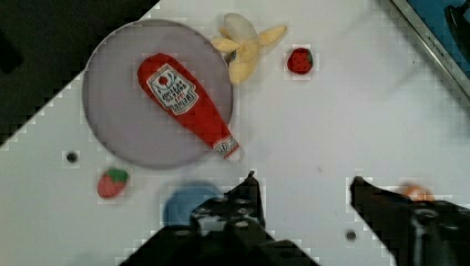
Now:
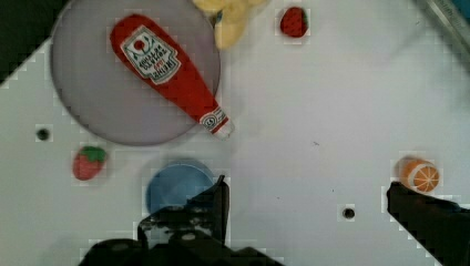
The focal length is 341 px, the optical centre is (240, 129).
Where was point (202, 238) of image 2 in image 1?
on the gripper
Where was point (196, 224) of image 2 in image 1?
on the gripper
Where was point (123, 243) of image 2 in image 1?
on the gripper
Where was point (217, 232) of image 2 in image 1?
on the gripper
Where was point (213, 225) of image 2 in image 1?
on the gripper
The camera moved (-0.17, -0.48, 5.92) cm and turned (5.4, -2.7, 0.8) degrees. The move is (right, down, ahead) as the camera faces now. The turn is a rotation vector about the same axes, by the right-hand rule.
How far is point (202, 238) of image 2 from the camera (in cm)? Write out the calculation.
Same point in image 1: it moves with the camera, so can't triangulate
Depth by eye: about 10.1 cm
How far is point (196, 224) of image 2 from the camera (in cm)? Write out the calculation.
Same point in image 1: it moves with the camera, so can't triangulate
Depth by eye: about 11.2 cm
